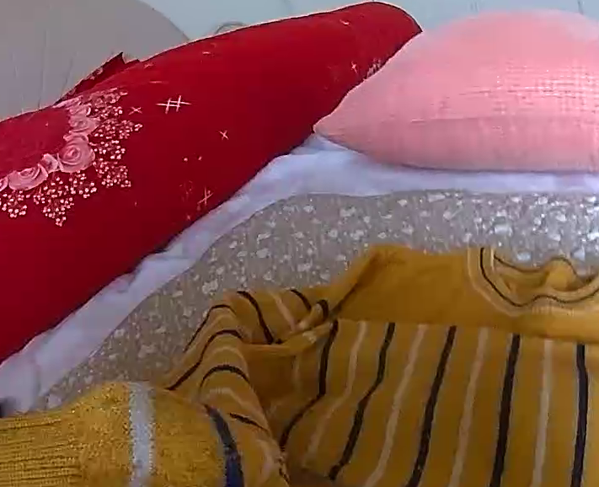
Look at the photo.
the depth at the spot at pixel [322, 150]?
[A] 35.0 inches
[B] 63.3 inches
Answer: [A] 35.0 inches
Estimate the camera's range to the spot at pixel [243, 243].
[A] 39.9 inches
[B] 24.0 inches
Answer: [B] 24.0 inches
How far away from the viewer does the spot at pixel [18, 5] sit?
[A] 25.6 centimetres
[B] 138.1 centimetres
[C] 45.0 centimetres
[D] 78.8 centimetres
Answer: [B] 138.1 centimetres
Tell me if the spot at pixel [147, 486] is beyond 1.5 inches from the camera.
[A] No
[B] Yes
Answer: [B] Yes
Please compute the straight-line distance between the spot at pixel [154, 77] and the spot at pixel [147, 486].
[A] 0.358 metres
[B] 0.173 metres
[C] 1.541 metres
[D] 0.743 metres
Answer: [D] 0.743 metres
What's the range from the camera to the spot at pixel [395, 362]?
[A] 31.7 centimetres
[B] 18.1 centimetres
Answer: [A] 31.7 centimetres
